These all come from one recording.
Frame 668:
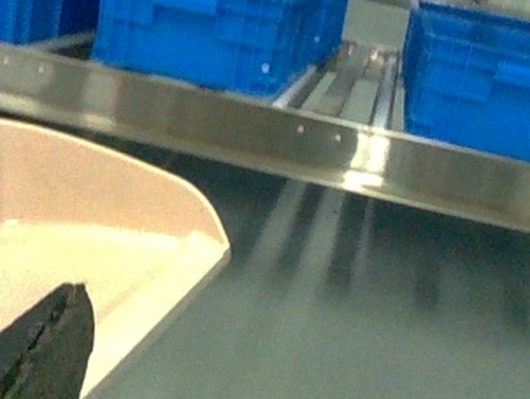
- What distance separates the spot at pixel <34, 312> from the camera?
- The z-distance from the camera to the spot at pixel <34, 312> is 9.5 centimeters.
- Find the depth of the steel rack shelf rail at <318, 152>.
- The depth of the steel rack shelf rail at <318, 152> is 102.7 centimeters.
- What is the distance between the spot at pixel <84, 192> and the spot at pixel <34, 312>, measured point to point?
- The spot at pixel <84, 192> and the spot at pixel <34, 312> sit about 25.9 centimeters from each other.
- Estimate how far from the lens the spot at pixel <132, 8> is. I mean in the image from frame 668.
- The spot at pixel <132, 8> appears at a camera distance of 111.5 centimeters.
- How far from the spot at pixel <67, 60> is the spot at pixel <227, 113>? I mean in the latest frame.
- The spot at pixel <227, 113> and the spot at pixel <67, 60> are 25.7 centimeters apart.
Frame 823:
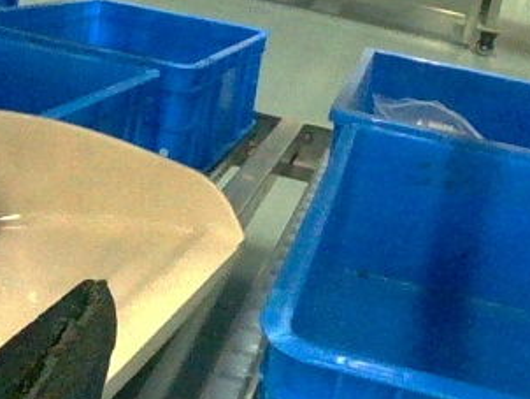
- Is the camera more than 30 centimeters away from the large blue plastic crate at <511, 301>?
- Yes
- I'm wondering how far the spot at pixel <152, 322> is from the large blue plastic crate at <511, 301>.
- As the crow flies, the large blue plastic crate at <511, 301> to the spot at pixel <152, 322> is 52.9 centimeters.
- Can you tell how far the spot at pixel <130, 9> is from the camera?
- The camera's distance to the spot at pixel <130, 9> comes out to 117.0 centimeters.
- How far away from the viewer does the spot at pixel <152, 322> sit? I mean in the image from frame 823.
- The estimated depth of the spot at pixel <152, 322> from the camera is 28.0 centimeters.
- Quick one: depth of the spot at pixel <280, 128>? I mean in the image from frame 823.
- The spot at pixel <280, 128> has a depth from the camera of 112.5 centimeters.
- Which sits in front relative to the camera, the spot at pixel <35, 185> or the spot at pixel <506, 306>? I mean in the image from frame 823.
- Depth-wise, of the spot at pixel <35, 185> and the spot at pixel <506, 306>, the nearer is the spot at pixel <35, 185>.
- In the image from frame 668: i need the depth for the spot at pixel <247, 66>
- From the lens, the spot at pixel <247, 66> is about 110.8 centimeters away.
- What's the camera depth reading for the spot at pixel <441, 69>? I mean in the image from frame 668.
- Relative to the camera, the spot at pixel <441, 69> sits at a depth of 101.9 centimeters.
